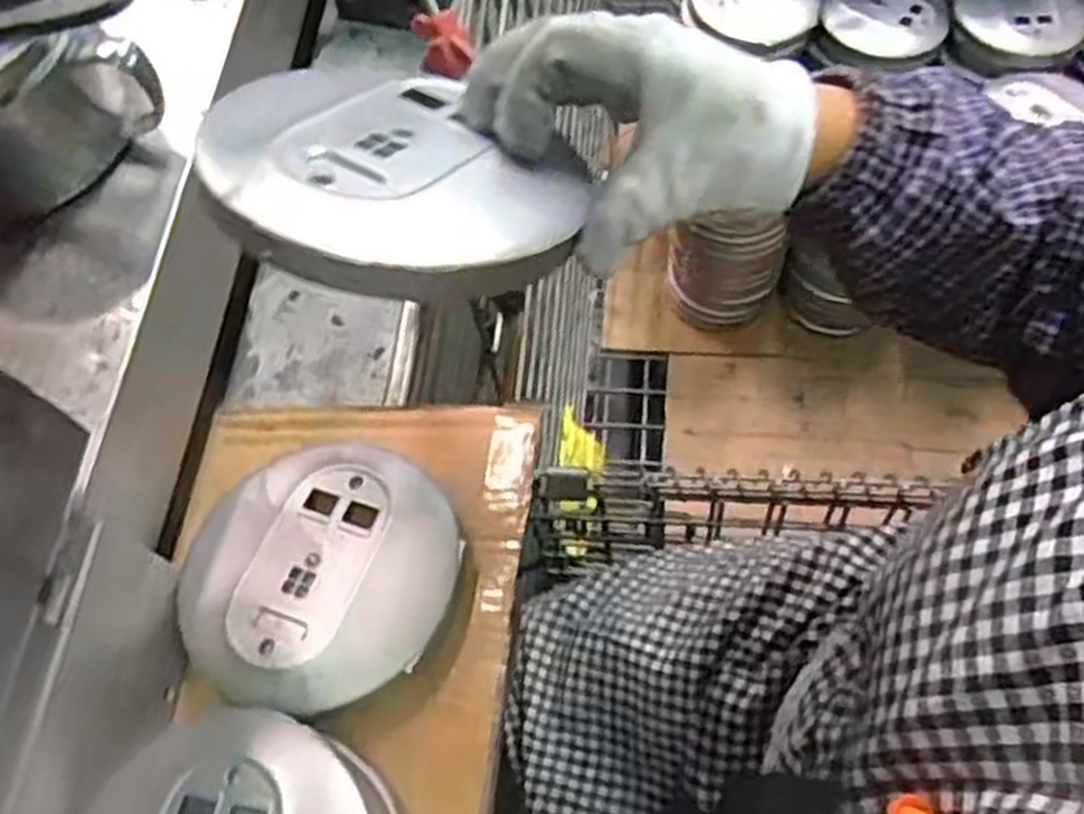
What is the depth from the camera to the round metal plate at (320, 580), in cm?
44.5
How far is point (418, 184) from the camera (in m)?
0.31
